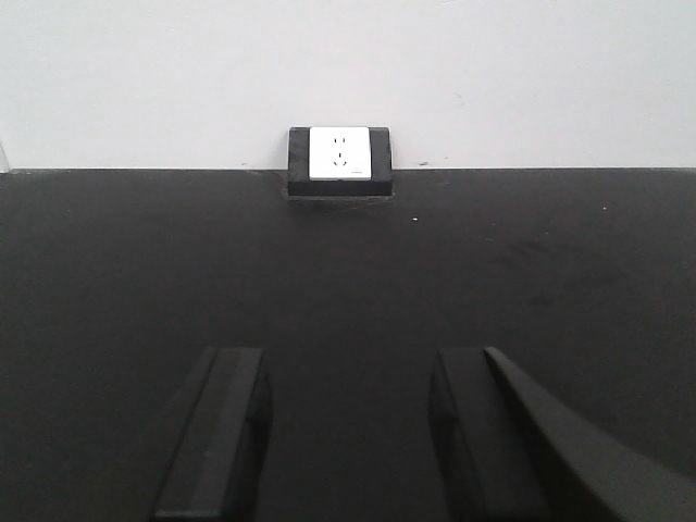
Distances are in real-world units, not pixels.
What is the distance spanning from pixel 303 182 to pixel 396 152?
161 mm

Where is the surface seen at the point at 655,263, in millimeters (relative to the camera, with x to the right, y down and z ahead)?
(349, 21, 617)

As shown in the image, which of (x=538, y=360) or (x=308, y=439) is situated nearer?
(x=308, y=439)

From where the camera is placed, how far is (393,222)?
2.269ft

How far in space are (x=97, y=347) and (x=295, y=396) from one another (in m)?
0.194

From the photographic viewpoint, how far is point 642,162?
82.9 cm

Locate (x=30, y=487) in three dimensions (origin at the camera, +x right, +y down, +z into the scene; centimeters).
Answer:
(-22.2, 17.0, 38.0)

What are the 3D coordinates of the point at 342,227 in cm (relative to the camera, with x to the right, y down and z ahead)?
(-0.7, -2.2, 68.1)

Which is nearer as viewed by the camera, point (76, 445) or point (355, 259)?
point (76, 445)

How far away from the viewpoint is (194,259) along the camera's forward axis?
0.618m

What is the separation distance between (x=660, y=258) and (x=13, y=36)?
33.65 inches

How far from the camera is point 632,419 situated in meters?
0.434

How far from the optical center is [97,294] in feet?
1.847

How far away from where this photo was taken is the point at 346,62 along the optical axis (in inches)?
29.07

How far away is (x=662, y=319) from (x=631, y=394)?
120 millimetres

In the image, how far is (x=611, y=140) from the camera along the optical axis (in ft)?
2.653

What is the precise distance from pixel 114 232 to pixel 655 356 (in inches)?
23.72

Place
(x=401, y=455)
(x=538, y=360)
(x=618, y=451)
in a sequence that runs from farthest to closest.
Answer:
(x=538, y=360) → (x=401, y=455) → (x=618, y=451)

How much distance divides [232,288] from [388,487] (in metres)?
0.274

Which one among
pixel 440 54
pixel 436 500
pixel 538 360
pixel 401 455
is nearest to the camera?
pixel 436 500

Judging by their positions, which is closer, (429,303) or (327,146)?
(429,303)

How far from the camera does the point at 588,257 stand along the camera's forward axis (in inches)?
24.70

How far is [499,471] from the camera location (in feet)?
0.266
